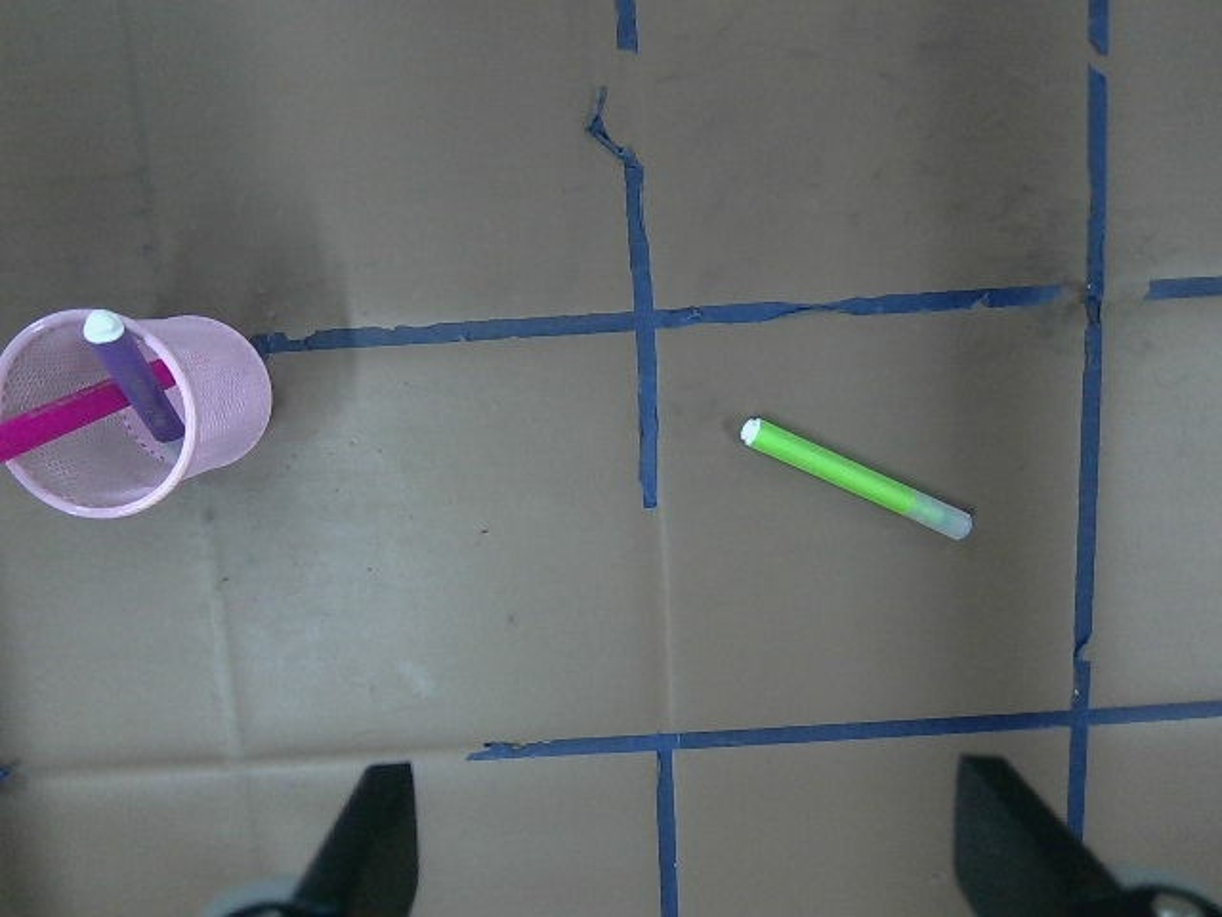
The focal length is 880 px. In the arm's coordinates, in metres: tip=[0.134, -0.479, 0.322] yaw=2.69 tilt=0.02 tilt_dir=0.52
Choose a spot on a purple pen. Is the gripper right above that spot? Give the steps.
Purple pen: at (117, 348)
Spot straight below the gripper: (644, 502)
Error right in the picture ≈ -0.215 m
Error up in the picture ≈ 0.086 m
Picture right, in the arm's axes = (cos(yaw), sin(yaw)) = (cos(2.69), sin(2.69)) = (-0.900, 0.436)
Picture up, in the arm's axes = (-sin(yaw), cos(yaw)) = (-0.436, -0.900)
Move = error right · picture right + error up · picture up = -0.215 · (-0.900, 0.436) + 0.086 · (-0.436, -0.900) = (0.156, -0.171) m
Goal = tip + move = (0.134, -0.479) + (0.156, -0.171) = (0.290, -0.650) m
Length of the move = √(0.156² + (-0.171)²) = 0.231 m
Lined up (within 0.02 m)? 0.231 ≥ 0.02, so no
